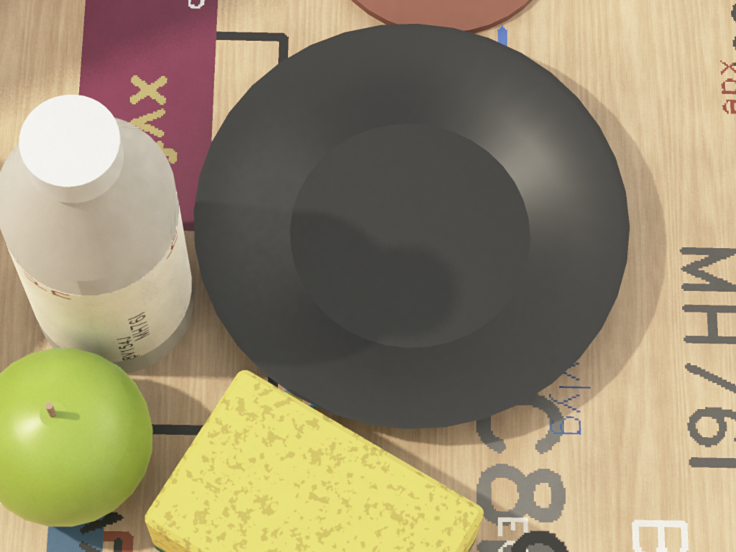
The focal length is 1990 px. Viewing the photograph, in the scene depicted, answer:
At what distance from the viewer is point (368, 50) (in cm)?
74.6

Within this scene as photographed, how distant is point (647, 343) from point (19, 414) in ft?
0.75

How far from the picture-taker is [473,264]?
0.73 m

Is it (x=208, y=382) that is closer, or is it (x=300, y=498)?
(x=300, y=498)

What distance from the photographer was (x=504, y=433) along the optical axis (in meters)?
0.71

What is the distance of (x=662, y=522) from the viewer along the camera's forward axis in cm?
70.3

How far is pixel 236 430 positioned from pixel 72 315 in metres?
0.07

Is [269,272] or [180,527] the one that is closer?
[180,527]

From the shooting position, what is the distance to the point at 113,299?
2.112 feet

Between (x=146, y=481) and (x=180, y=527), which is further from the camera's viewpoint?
(x=146, y=481)

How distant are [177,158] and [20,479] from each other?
151mm

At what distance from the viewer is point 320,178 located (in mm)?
741

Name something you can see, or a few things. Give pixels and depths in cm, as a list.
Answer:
- sponge [300, 486]: 66.2 cm
- plate [411, 226]: 73.5 cm

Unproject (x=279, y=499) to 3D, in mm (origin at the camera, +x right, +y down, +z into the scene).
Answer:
(-30, 74, 661)

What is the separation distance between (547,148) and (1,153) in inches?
8.06

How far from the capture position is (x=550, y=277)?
0.72m

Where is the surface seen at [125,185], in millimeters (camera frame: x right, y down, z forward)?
(-75, -28, 611)

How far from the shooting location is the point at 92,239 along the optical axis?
0.61 m
